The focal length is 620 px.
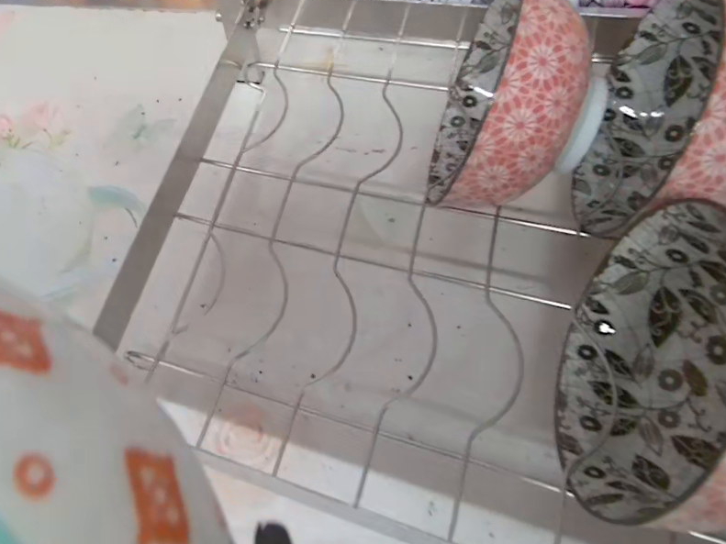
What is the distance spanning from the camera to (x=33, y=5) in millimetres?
521

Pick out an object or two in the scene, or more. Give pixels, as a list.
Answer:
- dish rack [317, 294]

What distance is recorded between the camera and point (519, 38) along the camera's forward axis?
279 mm

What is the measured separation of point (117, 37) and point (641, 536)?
480mm

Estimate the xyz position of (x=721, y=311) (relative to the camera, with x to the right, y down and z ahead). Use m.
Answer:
(0.142, 0.013, 0.295)

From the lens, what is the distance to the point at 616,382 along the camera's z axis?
316 mm

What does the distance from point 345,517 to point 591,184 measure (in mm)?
212

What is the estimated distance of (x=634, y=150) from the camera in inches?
14.73

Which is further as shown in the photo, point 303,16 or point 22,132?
point 22,132

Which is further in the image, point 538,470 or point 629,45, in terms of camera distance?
point 629,45

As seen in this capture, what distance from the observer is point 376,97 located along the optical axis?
1.263ft

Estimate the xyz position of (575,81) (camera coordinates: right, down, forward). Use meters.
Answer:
(0.090, -0.080, 0.292)

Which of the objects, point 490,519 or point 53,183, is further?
point 53,183

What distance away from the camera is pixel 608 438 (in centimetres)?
30.4

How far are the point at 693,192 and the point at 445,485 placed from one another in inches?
6.47

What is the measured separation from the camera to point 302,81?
0.393 meters

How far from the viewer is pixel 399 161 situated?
14.71 inches

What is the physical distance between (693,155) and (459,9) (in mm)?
185
